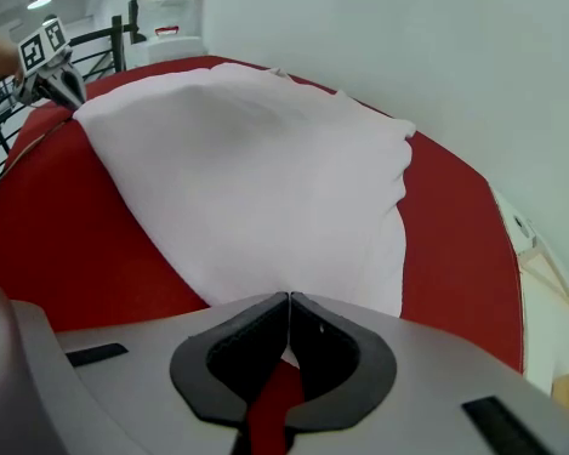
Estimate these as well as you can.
Relative to the camera, the point at 288,300 sits at a depth of 0.102 m.
The 3D distance between the point at 413,293 and the point at 398,300 comes to 0.022 m.
The depth of the point at 292,140 exceeds that of the point at 398,300 by 0.062 m.
